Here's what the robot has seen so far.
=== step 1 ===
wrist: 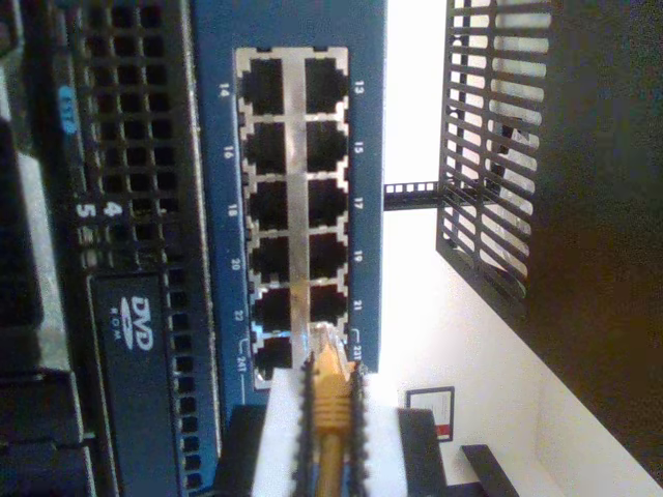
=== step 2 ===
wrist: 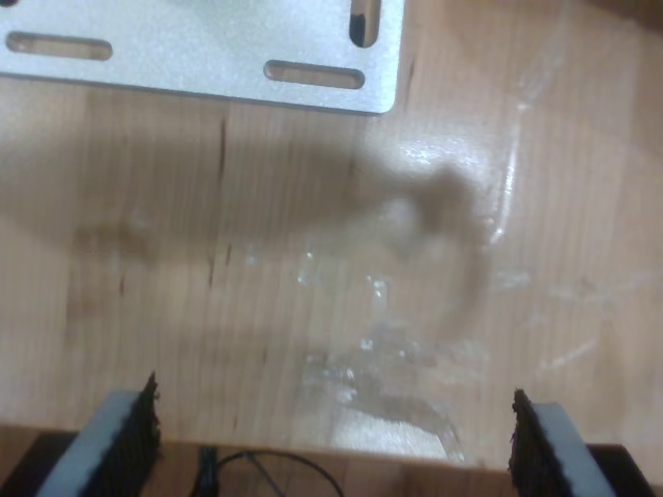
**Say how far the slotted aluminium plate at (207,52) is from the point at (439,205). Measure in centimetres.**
8.7 centimeters

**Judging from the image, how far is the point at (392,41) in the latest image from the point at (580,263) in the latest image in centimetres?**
Around 9.6 centimeters, point to point.

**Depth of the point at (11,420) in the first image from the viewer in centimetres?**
Close to 14.8 centimeters.

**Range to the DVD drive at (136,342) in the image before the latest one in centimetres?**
About 14.8 centimeters.

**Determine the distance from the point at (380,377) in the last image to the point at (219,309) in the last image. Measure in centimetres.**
I get 5.8 centimeters.

